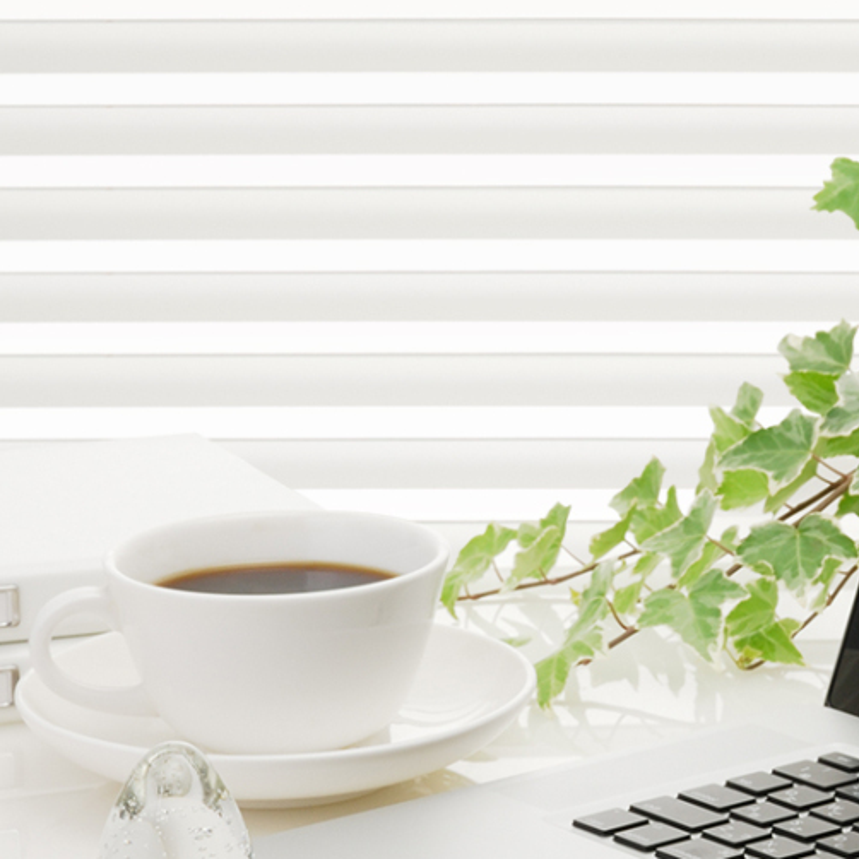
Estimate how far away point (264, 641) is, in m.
1.21
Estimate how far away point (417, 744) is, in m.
1.24
